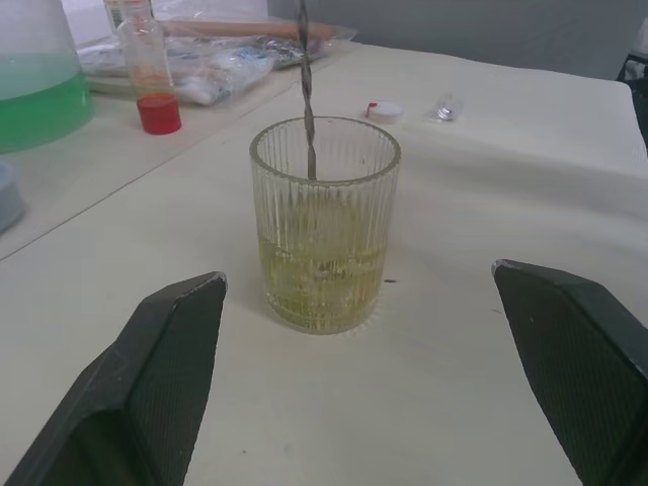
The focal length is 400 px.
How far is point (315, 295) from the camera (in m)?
0.197
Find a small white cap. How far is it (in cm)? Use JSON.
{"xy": [381, 111], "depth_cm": 41.6}
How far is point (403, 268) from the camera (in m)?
0.244
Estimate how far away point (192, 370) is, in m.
0.076
